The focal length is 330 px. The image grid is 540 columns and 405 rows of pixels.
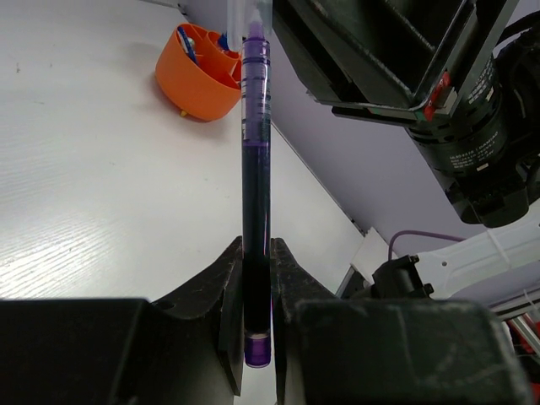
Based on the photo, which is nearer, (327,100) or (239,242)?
(239,242)

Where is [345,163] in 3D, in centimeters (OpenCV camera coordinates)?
(17.2, -10.4, 77.9)

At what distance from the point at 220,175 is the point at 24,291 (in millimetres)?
315

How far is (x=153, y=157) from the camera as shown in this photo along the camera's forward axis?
461mm

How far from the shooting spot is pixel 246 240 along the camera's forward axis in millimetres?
113

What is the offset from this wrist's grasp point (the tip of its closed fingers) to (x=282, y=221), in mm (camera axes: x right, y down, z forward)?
(23, 8, 429)

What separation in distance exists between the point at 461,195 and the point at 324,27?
178mm

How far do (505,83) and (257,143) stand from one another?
168 millimetres

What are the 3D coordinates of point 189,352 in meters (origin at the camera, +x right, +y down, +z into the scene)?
(-0.013, 0.023, 0.052)

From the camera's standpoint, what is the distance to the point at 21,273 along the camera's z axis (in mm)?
283

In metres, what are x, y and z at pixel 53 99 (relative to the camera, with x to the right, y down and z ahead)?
(-0.270, -0.132, 0.403)

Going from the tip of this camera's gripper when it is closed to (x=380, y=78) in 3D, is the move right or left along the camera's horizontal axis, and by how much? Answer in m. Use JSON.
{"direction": "right", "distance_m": 0.047}

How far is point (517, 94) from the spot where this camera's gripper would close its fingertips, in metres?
0.17

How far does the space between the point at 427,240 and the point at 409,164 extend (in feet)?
0.59

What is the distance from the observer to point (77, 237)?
33.1 centimetres

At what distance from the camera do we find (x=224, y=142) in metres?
0.60

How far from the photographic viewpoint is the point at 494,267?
1.365 ft

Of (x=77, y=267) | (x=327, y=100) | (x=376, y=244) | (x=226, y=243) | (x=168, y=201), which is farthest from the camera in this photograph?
(x=376, y=244)

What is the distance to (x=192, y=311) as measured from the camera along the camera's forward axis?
68 millimetres

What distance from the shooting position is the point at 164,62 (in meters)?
0.52

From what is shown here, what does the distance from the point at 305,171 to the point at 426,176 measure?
0.26 m

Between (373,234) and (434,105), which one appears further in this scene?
(373,234)

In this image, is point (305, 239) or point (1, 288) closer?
point (1, 288)

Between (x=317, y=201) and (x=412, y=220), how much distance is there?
0.766 feet

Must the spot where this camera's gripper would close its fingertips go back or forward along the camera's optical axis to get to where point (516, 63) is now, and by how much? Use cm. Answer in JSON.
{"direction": "forward", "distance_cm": 3.1}

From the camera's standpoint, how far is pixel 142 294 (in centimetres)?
34.3

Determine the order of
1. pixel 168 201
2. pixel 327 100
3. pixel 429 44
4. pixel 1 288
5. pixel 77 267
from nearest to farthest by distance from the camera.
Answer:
pixel 429 44 < pixel 327 100 < pixel 1 288 < pixel 77 267 < pixel 168 201
